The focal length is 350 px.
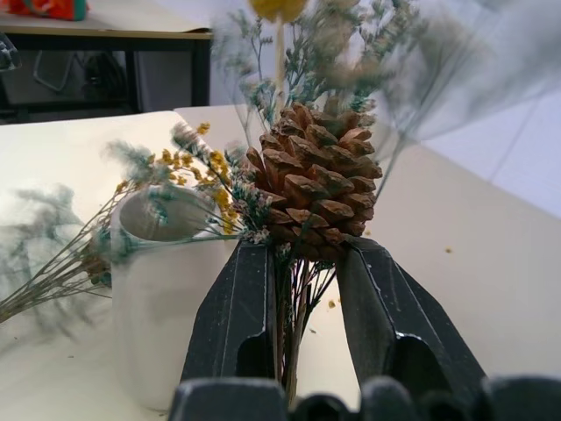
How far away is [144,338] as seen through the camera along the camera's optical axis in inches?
7.67

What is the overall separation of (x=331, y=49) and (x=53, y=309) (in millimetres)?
287

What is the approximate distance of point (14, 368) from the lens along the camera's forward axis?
0.24 meters

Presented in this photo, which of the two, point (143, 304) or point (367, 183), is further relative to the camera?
point (143, 304)

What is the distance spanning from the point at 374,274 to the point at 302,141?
0.04m

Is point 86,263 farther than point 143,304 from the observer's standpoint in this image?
Yes

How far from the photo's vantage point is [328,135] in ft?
0.28

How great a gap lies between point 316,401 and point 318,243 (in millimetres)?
39

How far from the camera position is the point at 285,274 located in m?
0.09

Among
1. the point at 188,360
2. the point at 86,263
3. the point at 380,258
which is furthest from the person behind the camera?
the point at 86,263

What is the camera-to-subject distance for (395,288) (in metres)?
0.07

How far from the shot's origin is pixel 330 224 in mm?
87

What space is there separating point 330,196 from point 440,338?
0.04 metres

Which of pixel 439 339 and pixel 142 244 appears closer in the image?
pixel 439 339

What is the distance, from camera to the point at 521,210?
54.6cm

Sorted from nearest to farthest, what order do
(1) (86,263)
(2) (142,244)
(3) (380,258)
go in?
(3) (380,258), (2) (142,244), (1) (86,263)

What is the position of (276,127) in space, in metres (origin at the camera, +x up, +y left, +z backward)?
(0.023, 0.000, -0.095)

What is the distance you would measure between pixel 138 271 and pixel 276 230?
0.11m

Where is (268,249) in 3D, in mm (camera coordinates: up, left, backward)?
(-10, 2, -85)

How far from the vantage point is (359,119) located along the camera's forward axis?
9.5 centimetres

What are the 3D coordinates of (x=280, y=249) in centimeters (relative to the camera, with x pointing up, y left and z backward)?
(-1.0, -0.1, -8.9)

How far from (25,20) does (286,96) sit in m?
1.15

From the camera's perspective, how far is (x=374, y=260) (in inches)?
3.17
